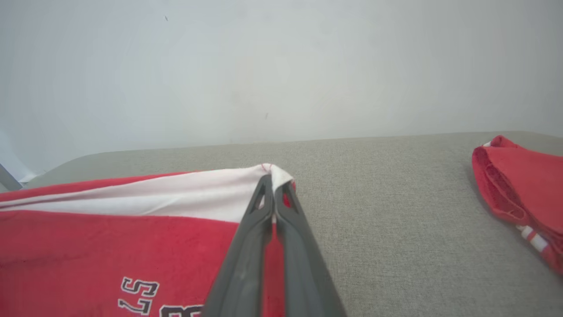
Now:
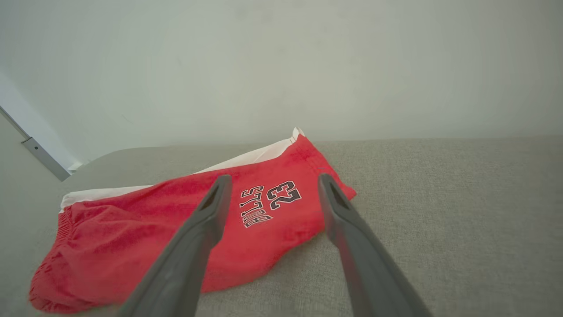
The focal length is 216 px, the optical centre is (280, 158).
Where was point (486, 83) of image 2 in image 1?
[429, 92]
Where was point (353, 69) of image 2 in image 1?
[329, 85]
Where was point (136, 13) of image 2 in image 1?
[141, 41]
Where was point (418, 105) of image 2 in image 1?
[381, 111]
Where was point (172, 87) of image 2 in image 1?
[170, 105]
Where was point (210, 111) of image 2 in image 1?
[205, 126]
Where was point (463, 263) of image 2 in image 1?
[420, 198]
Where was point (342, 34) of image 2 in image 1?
[318, 58]
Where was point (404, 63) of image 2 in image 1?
[367, 79]
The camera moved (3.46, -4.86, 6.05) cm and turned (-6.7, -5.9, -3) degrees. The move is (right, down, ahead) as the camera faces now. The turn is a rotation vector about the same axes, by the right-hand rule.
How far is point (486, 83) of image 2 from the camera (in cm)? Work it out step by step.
Same point in image 1: (429, 92)
Lens distortion: too large to triangulate
Depth ≈ 31.5 cm
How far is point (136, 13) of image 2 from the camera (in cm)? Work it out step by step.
Same point in image 1: (141, 41)
Lens distortion: too large to triangulate
Depth ≈ 41.0 cm
